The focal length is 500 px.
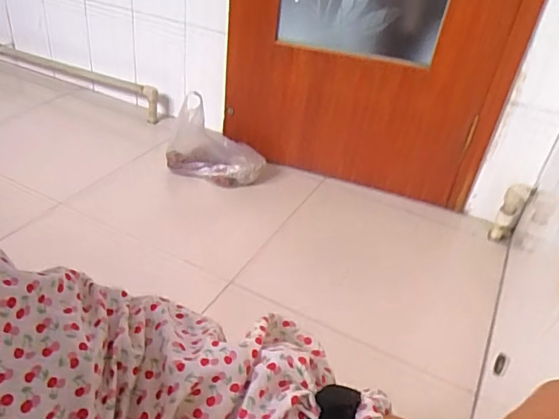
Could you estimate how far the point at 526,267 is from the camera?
1.544 metres

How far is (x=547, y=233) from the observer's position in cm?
150.2

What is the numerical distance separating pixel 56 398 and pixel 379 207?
1475 mm

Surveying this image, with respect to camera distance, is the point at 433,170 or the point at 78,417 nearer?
the point at 78,417

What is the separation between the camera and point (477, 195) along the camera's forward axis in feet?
5.471

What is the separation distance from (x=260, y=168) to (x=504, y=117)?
0.772 m

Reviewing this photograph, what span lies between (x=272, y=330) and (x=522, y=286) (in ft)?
4.605

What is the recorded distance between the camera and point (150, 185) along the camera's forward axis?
1.788 m

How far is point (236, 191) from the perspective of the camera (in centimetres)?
177.2

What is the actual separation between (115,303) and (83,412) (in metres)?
0.075

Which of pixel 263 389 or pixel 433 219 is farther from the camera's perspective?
pixel 433 219

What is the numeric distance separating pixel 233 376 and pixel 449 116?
1.453 meters

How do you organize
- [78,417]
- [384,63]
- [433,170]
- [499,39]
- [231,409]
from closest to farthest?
[78,417]
[231,409]
[499,39]
[384,63]
[433,170]

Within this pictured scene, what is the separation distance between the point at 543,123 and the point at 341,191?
62.5 centimetres

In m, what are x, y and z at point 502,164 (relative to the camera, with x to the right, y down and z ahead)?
(0.673, -0.136, 1.578)

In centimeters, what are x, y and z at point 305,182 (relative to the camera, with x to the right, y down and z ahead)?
(9.3, -9.7, 179.5)

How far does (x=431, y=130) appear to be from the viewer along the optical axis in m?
1.626

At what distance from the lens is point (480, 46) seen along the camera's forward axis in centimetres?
135.9

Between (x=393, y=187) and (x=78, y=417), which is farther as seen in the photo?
(x=393, y=187)

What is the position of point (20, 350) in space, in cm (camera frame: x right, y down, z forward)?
(-12.8, 7.0, 23.8)

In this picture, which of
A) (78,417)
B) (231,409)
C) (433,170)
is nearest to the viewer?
(78,417)

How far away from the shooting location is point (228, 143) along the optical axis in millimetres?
1760

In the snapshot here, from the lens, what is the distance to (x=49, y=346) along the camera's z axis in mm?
246
